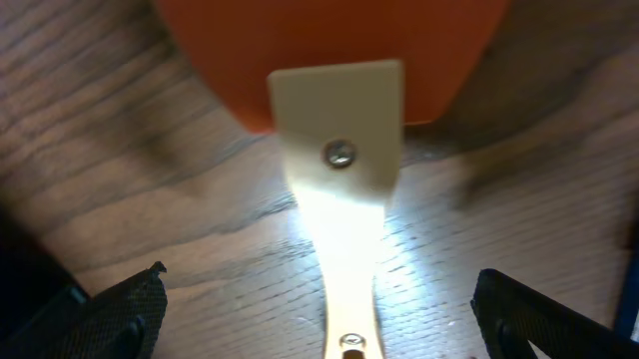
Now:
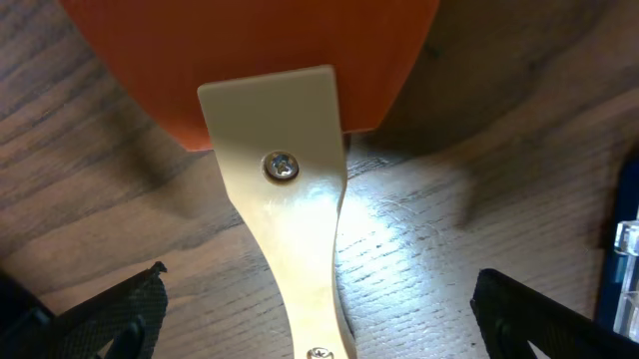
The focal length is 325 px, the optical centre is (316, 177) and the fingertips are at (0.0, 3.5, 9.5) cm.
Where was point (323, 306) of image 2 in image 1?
[362, 294]
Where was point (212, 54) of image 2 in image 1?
[284, 44]
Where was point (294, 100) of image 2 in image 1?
[361, 90]
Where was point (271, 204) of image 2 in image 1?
[325, 190]
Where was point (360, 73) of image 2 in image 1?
[424, 69]
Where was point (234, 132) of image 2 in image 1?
[300, 118]
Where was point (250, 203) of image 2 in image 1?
[306, 189]
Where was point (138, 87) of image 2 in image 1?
[208, 72]
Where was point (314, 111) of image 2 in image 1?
[378, 101]
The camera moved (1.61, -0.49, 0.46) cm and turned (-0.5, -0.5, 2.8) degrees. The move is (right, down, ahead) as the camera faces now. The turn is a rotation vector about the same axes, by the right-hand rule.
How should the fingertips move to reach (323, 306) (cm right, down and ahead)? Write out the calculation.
Match in image 1: (362, 294)
Lens distortion: small
Corrected for the turn = (362, 294) rotated by (0.5, 0.5, -2.8) degrees = (370, 289)
Shift in x = 370 - 323 = 47 px
Pixels from centre = 370 - 316 = 54 px
Depth = (focal length * move right - pixels from centre * move ahead) / shift = (325 * 1.61 - 54 * 0.46) / 47 = (523.25 - 24.84) / 47 = 498.41 / 47 = 10.6 cm
Right of the camera = (x - centre x) * depth / focal length = (323 - 316) * 10.6 / 325 = 0.2 cm
Down from the camera = (y - centre y) * depth / focal length = (306 - 177) * 10.6 / 325 = 4.2 cm
Offset = (right, down, depth) - fingertips = (0.2, 4.2, 10.6) - (0.0, 3.5, 9.5) = (0.2, 0.7, 1.1) cm
If I closed now, would that point be between the fingertips? maybe
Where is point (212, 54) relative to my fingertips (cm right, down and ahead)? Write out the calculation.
Match in image 1: (284, 44)
Lens distortion: small
Corrected for the turn = (284, 44) rotated by (0.5, 0.5, -2.8) degrees = (280, 42)
Shift in x = 280 - 212 = 68 px
Pixels from centre = 280 - 316 = -36 px
Depth = (focal length * move right - pixels from centre * move ahead) / shift = (325 * 1.61 - (-36) * 0.46) / 68 = (523.25 - (-16.56)) / 68 = 539.81 / 68 = 7.9 cm
Right of the camera = (x - centre x) * depth / focal length = (212 - 316) * 7.9 / 325 = -2.5 cm
Down from the camera = (y - centre y) * depth / focal length = (54 - 177) * 7.9 / 325 = -3.0 cm
Offset = (right, down, depth) - fingertips = (-2.5, -3.0, 7.9) - (0.0, 3.5, 9.5) = (-2.5, -6.5, -1.6) cm
If I closed now, would that point be between the fingertips? no
